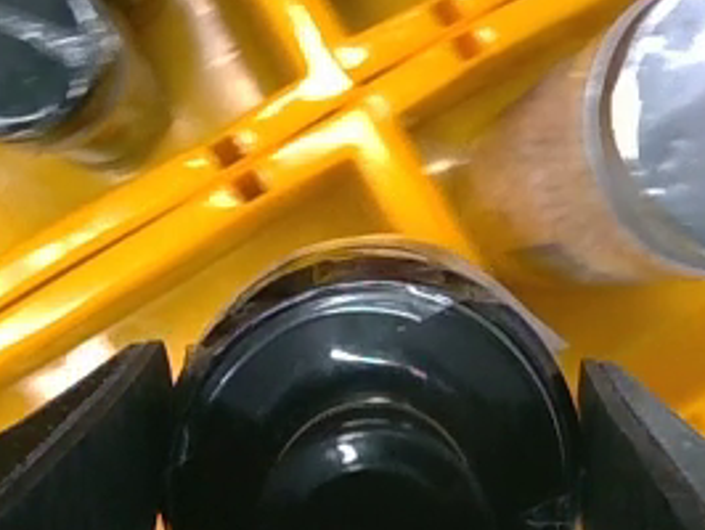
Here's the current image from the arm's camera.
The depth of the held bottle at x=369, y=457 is 11.7 centimetres.
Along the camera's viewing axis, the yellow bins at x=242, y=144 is 24.4 centimetres out.
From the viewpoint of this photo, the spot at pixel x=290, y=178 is 24.4 centimetres away.
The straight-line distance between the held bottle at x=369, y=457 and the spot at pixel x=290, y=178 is 13.4 centimetres.
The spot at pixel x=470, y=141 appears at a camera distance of 32.3 centimetres.
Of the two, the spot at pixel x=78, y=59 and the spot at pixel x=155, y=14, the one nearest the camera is the spot at pixel x=78, y=59.
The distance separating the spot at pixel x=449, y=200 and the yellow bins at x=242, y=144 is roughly 9.7 centimetres.
